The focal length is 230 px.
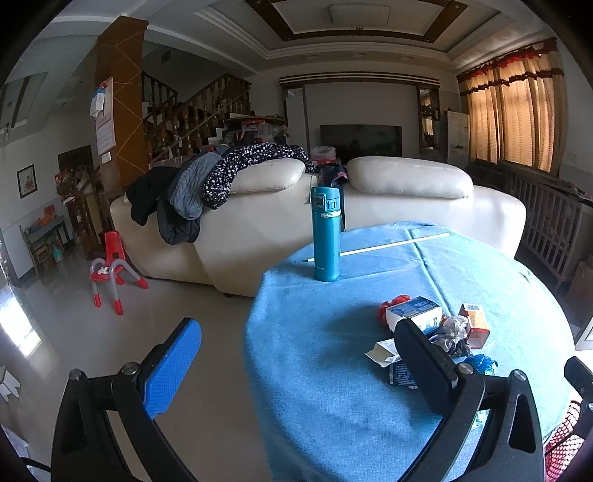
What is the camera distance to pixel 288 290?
525 millimetres

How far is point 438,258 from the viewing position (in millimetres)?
594

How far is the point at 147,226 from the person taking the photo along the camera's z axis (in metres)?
1.241

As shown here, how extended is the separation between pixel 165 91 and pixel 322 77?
11.054 ft

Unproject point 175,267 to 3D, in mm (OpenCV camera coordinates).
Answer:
(-828, 90, 1411)

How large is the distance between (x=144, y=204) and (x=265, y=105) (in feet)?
14.283

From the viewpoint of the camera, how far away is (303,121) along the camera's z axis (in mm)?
4199

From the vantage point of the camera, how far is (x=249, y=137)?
283.9cm

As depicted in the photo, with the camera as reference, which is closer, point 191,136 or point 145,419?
point 145,419

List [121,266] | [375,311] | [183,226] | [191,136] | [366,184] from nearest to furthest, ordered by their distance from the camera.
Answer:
[375,311] < [366,184] < [183,226] < [121,266] < [191,136]

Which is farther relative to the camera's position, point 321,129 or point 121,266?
point 321,129

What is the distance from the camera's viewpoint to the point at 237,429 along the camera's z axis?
692mm

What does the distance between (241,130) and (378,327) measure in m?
3.351

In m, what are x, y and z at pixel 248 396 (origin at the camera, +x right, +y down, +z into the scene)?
(-0.208, 0.623, 0.841)

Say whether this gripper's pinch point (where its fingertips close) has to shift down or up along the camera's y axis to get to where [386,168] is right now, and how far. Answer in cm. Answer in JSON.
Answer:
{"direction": "up", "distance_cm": 35.5}

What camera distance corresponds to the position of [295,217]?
0.935 meters

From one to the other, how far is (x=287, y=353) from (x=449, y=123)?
489.3 cm

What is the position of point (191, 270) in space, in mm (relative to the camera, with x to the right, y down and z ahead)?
(-695, 103, 1391)

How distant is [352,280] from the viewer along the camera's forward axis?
0.542 m

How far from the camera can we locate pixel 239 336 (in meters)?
1.171

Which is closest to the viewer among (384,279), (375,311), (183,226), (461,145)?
(375,311)

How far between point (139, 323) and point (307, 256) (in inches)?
51.82

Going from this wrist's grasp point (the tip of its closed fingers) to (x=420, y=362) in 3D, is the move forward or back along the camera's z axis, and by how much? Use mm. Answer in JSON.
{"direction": "back", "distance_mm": 52}

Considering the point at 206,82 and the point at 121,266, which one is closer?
the point at 121,266

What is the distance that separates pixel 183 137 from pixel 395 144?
383.3cm

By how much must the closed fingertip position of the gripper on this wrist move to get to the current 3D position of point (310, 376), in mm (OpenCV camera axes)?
(22, 155, 188)

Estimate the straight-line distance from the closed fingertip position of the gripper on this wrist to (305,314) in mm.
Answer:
331
